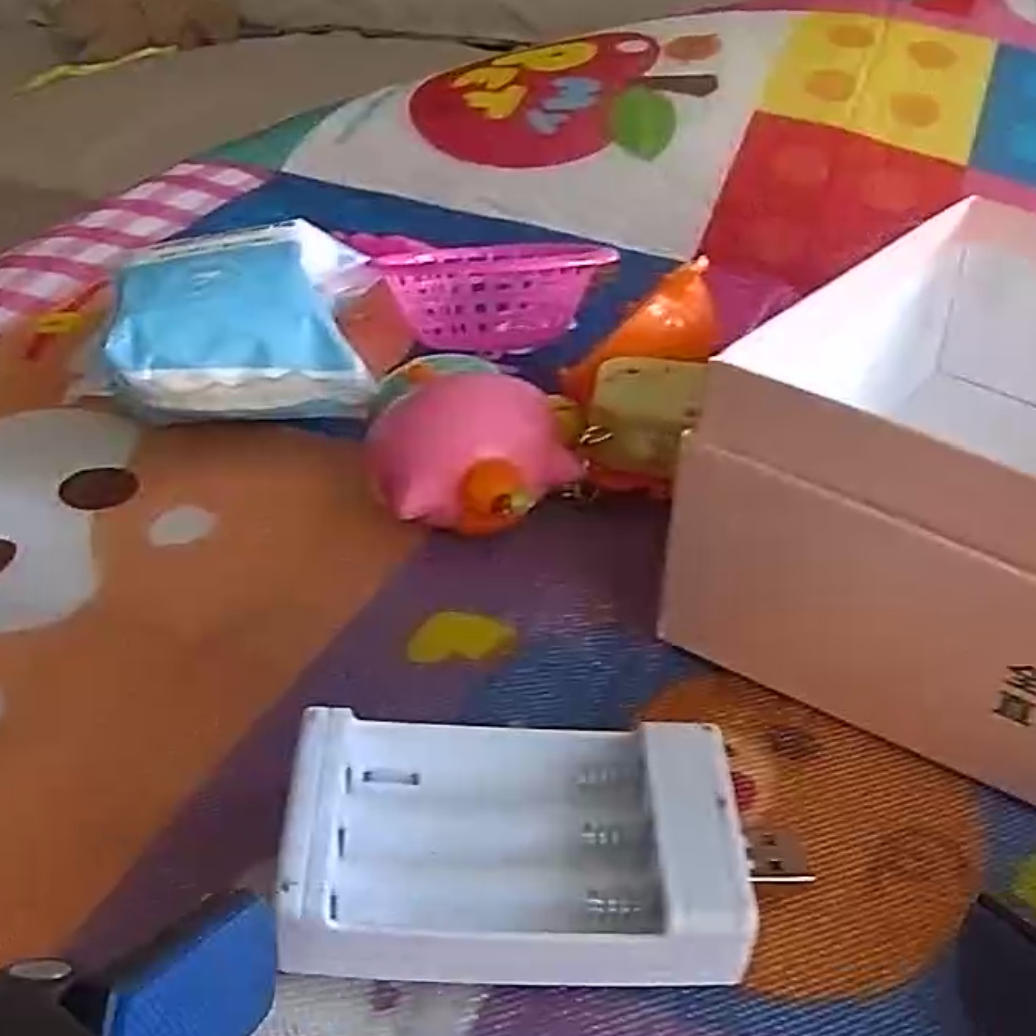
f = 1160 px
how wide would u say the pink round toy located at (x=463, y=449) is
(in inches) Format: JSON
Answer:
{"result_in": 1.8}
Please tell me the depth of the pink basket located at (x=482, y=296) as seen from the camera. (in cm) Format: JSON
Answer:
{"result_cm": 34.5}
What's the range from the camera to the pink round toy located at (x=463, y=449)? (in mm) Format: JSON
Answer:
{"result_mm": 263}
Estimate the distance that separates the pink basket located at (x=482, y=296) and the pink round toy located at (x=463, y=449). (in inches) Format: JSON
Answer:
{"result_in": 4.0}
